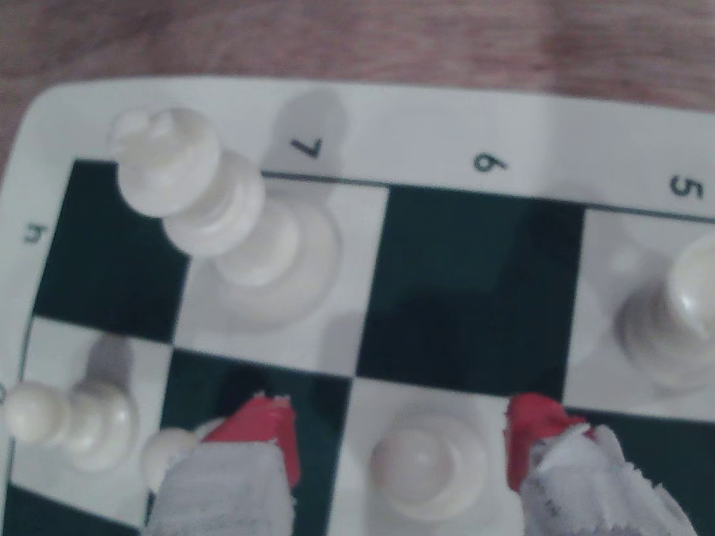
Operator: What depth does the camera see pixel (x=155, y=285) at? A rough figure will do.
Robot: 6in
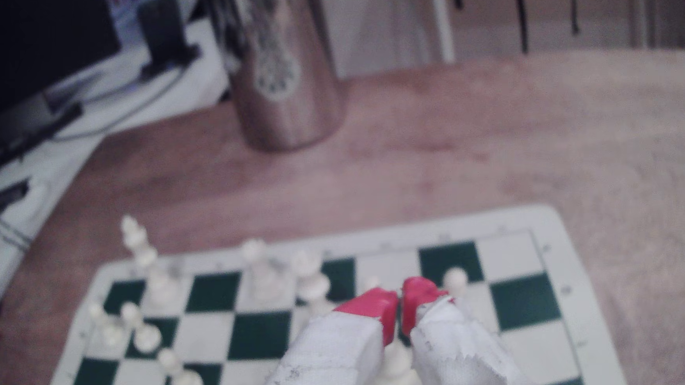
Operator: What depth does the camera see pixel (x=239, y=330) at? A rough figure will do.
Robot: 11in
